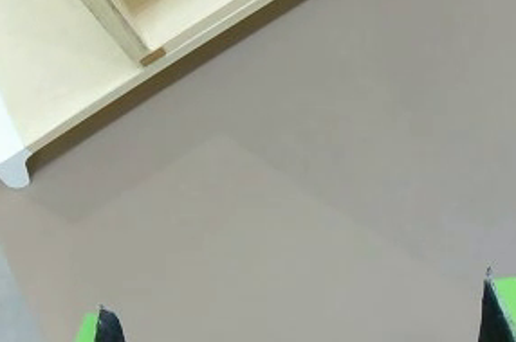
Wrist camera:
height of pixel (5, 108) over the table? Approx. 0.056 m
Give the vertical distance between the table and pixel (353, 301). Approx. 0.000 m
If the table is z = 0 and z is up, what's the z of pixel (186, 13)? Approx. 0.071 m
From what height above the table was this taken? Approx. 0.506 m
